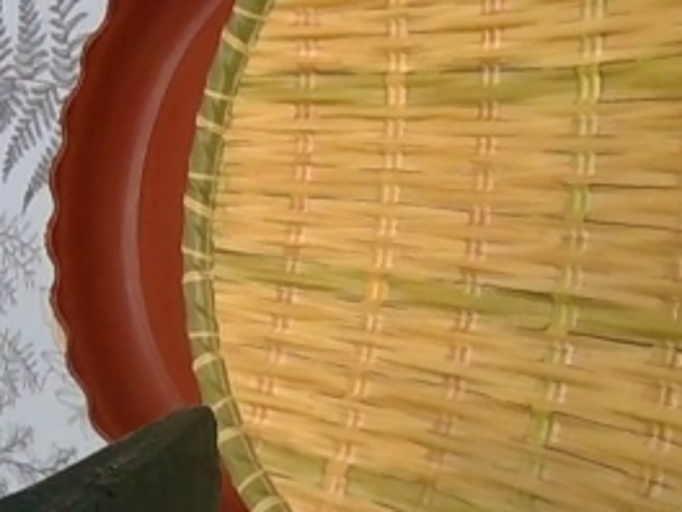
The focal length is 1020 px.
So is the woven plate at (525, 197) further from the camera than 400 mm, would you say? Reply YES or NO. NO
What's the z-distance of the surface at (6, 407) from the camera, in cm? 42.2
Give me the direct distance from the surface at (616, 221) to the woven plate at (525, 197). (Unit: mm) 25
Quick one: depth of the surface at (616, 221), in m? 0.180
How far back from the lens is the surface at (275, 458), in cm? 24.5
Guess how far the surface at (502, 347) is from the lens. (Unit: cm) 20.2
